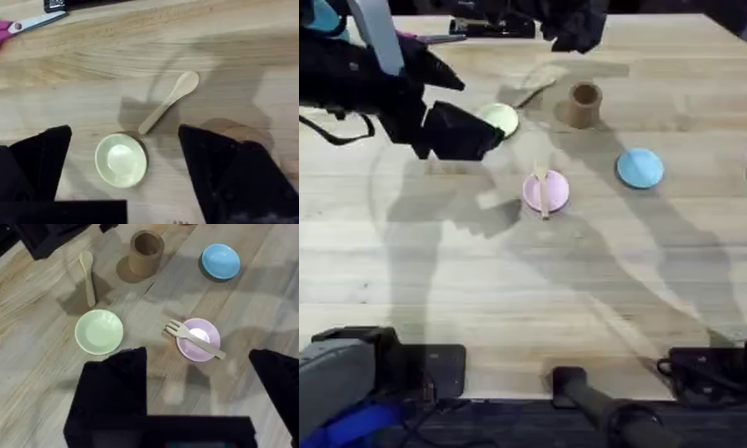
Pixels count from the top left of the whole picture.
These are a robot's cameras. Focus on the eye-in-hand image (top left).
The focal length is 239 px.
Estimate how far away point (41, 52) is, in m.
0.390
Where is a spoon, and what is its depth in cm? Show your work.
Pixel: (169, 102)
Edge pixels: (138, 131), (196, 72)
Size in pixels = √((196 - 138)² + (131 - 72)²) = 83 px
True size ≈ 11.1 cm
Depth = focal length × true size / size in pixels = 239 × 11.1 / 83 = 32.0 cm
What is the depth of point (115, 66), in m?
0.349
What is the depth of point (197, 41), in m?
0.309
